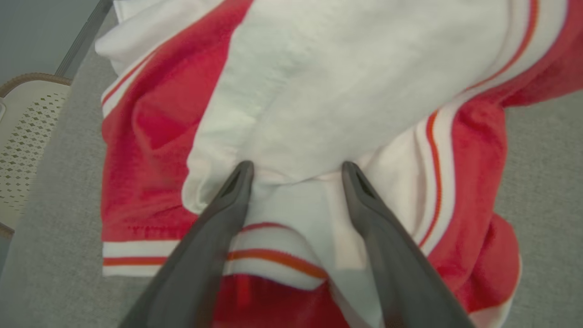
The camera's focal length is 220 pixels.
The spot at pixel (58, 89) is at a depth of 16 in.
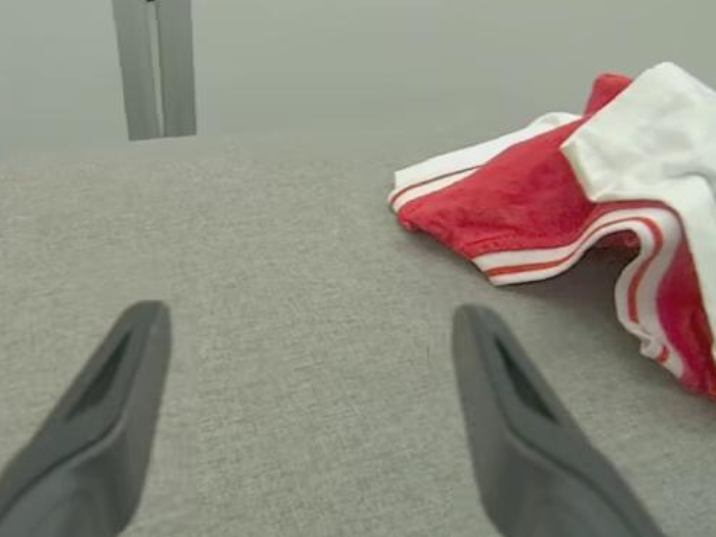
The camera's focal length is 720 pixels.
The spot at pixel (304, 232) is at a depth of 14 in.
